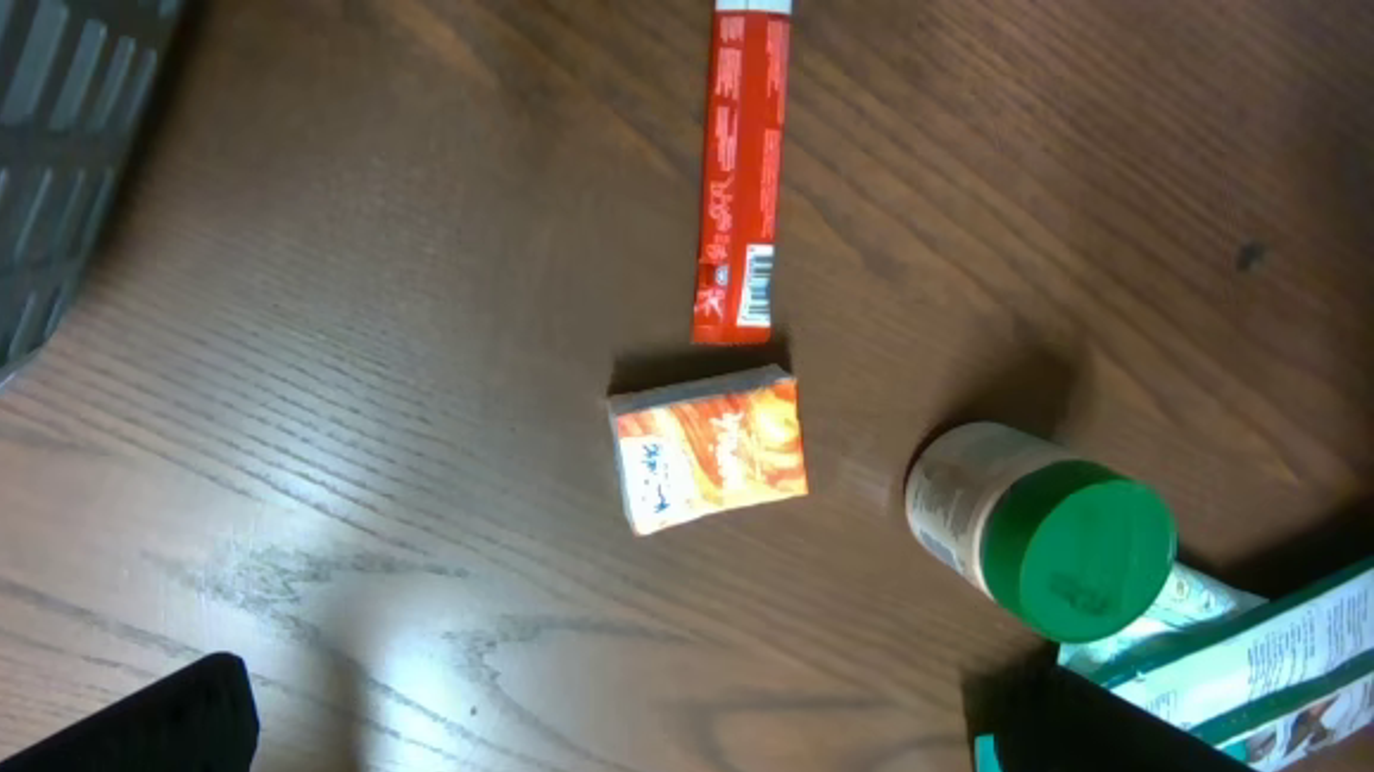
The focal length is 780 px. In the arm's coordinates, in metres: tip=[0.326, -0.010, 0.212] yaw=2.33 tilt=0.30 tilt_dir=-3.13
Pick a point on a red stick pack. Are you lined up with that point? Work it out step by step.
Red stick pack: pixel (721, 286)
Where the gripper would land: (501, 381)
Error right in the picture ≈ 0.085 m
Error up in the picture ≈ 0.038 m
Picture right, in the arm's axes = (cos(yaw), sin(yaw)) = (cos(2.33), sin(2.33)) = (-0.688, 0.725)
Picture up, in the arm's axes = (-sin(yaw), cos(yaw)) = (-0.725, -0.688)
Move = error right × picture right + error up × picture up = 0.085 × (-0.688, 0.725) + 0.038 × (-0.725, -0.688) = (-0.086, 0.035) m
New position = tip + move = (0.326, -0.010) + (-0.086, 0.035) = (0.240, 0.025) m
Distance to move = √((-0.086)² + 0.035²) = 0.093 m
Lined up (within 0.02 m)? 0.093 ≥ 0.02, so no
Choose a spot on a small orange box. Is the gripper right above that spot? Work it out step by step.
Small orange box: pixel (711, 438)
Where the gripper would land: (501, 381)
Error right in the picture ≈ 0.078 m
Error up in the picture ≈ -0.018 m
Picture right, in the arm's axes = (cos(yaw), sin(yaw)) = (cos(2.33), sin(2.33)) = (-0.688, 0.725)
Picture up, in the arm's axes = (-sin(yaw), cos(yaw)) = (-0.725, -0.688)
Move = error right × picture right + error up × picture up = 0.078 × (-0.688, 0.725) + (-0.018) × (-0.725, -0.688) = (-0.041, 0.069) m
New position = tip + move = (0.326, -0.010) + (-0.041, 0.069) = (0.285, 0.059) m
Distance to move = √((-0.041)² + 0.069²) = 0.080 m
Lined up (within 0.02 m)? 0.080 ≥ 0.02, so no
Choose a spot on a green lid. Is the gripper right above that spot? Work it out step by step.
Green lid: pixel (1080, 535)
Where the gripper would land: (501, 381)
Error right in the picture ≈ 0.201 m
Error up in the picture ≈ -0.046 m
Picture right, in the arm's axes = (cos(yaw), sin(yaw)) = (cos(2.33), sin(2.33)) = (-0.688, 0.725)
Picture up, in the arm's axes = (-sin(yaw), cos(yaw)) = (-0.725, -0.688)
Move = error right × picture right + error up × picture up = 0.201 × (-0.688, 0.725) + (-0.046) × (-0.725, -0.688) = (-0.105, 0.177) m
New position = tip + move = (0.326, -0.010) + (-0.105, 0.177) = (0.221, 0.167) m
Distance to move = √((-0.105)² + 0.177²) = 0.206 m
Lined up (within 0.02 m)? 0.206 ≥ 0.02, so no
